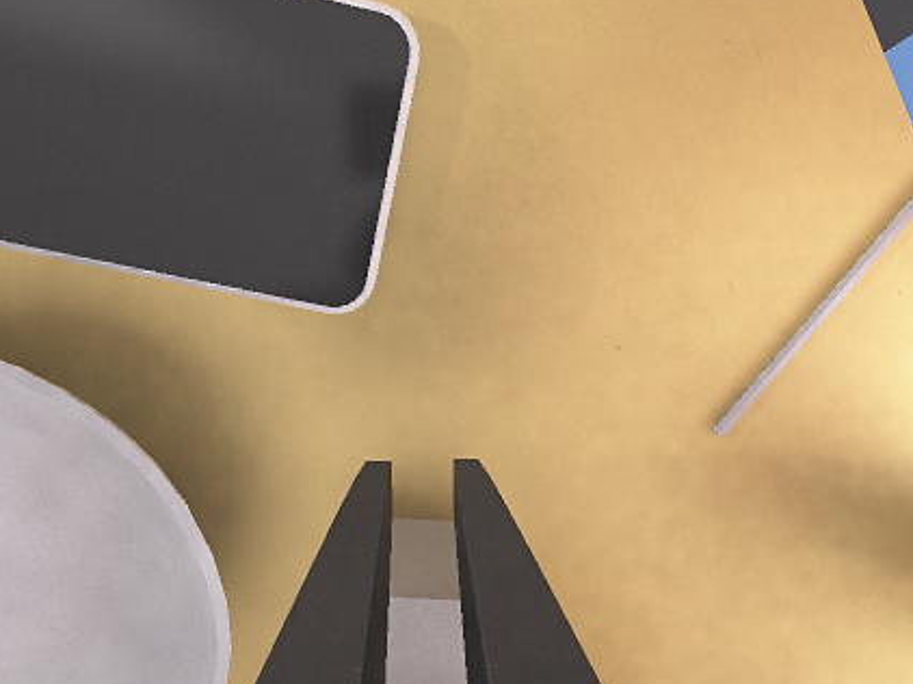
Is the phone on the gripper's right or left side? left
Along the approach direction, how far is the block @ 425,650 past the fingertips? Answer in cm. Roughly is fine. 1
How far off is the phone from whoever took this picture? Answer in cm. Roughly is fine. 15
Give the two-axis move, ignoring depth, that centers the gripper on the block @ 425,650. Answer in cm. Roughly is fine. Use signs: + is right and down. [0, 5]
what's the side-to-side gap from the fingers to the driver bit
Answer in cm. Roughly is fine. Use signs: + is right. 10
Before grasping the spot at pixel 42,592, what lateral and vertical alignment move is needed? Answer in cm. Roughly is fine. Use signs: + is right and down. [-10, 5]
